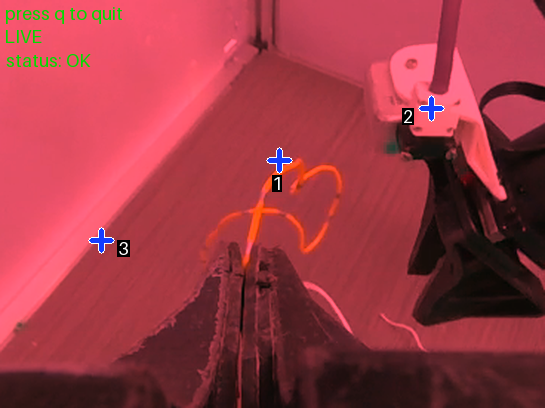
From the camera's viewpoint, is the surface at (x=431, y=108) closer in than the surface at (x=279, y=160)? yes
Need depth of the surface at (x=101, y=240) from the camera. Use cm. The estimated depth of the surface at (x=101, y=240) from the camera is 62.5 centimeters.
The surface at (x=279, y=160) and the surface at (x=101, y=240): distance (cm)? A straight line from the surface at (x=279, y=160) to the surface at (x=101, y=240) would be 20.3 centimeters long.
